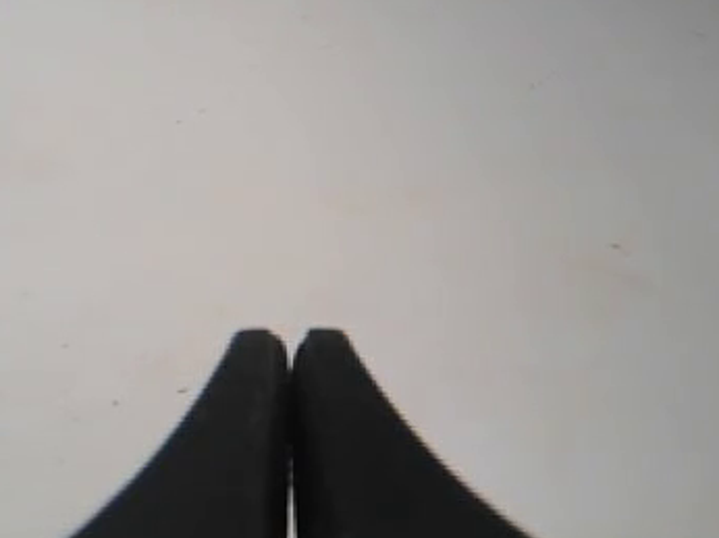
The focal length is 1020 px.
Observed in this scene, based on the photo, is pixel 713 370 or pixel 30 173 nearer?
pixel 713 370

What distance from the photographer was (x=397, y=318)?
1.256 ft

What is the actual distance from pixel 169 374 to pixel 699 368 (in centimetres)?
18.1

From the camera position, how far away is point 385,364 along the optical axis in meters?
0.37

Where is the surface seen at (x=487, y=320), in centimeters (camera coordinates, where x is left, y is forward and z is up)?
(-4.6, 37.9, -1.8)

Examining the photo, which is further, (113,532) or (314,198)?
(314,198)

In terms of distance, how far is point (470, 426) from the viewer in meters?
0.34

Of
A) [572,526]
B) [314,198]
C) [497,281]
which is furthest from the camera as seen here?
[314,198]

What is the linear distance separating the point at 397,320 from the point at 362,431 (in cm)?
29.0

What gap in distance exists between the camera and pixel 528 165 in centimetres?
45.0

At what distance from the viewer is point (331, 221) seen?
428mm

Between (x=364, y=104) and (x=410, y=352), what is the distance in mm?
168

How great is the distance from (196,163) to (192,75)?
3.25 inches

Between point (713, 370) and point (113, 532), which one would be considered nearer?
point (113, 532)

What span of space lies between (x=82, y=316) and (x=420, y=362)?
13.2 centimetres

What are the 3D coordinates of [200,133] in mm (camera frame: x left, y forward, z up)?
(77, 488, 65)

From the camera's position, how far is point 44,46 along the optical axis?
56.6 centimetres

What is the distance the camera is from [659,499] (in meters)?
0.32

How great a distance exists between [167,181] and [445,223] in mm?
129

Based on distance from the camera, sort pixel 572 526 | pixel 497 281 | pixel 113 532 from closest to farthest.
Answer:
pixel 113 532 → pixel 572 526 → pixel 497 281

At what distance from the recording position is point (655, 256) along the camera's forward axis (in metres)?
0.40

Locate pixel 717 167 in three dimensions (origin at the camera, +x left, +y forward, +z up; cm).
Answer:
(-14.9, 44.1, 4.3)

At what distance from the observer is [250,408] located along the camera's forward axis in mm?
96
